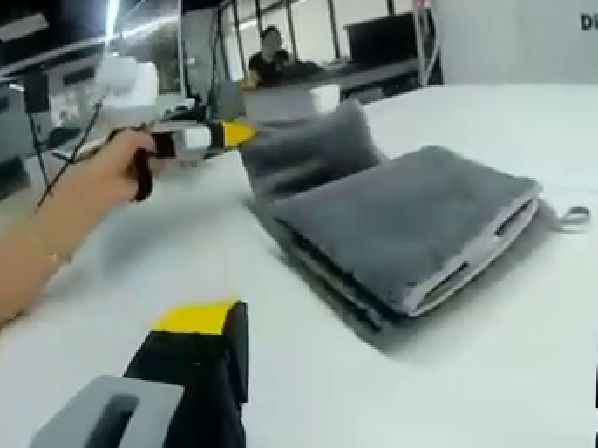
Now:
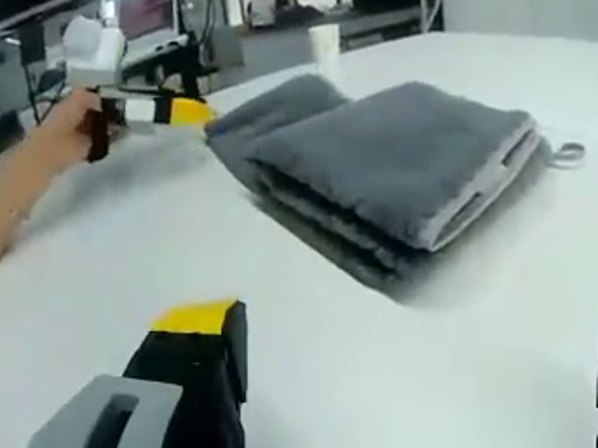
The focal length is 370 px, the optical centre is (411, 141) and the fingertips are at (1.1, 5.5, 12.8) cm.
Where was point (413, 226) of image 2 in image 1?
[397, 292]
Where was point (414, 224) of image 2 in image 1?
[397, 290]
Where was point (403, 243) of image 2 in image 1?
[387, 306]
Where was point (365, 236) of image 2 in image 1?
[361, 297]
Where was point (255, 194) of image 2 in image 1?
[283, 251]
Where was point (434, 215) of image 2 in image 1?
[417, 284]
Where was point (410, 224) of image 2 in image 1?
[394, 290]
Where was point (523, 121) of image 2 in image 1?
[528, 185]
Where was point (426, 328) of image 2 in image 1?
[426, 384]
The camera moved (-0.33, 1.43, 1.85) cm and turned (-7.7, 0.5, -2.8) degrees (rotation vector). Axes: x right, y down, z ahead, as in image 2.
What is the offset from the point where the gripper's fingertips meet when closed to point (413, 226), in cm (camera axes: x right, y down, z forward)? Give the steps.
In image 1: (397, 292)
Lens distortion: too large to triangulate
Depth by eye ≈ 16.8 cm
Right of the camera = (x − centre x) × depth / focal length = (413 − 411) × 16.8 / 370 = 0.1 cm
Down from the camera = (y − centre y) × depth / focal length = (226 − 141) × 16.8 / 370 = 3.9 cm
Offset = (right, down, depth) − fingertips = (0.1, 3.9, 16.8) − (1.1, 5.5, 12.8) = (-1.0, -1.6, 4.0) cm
Between the fingers? no
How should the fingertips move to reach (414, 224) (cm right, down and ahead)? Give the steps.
In image 1: (397, 290)
Lens distortion: too large to triangulate
Depth by eye ≈ 16.9 cm
Right of the camera = (x − centre x) × depth / focal length = (414 − 411) × 16.9 / 370 = 0.1 cm
Down from the camera = (y − centre y) × depth / focal length = (224 − 141) × 16.9 / 370 = 3.8 cm
Offset = (right, down, depth) − fingertips = (0.1, 3.8, 16.9) − (1.1, 5.5, 12.8) = (-1.0, -1.7, 4.1) cm
Between the fingers? no
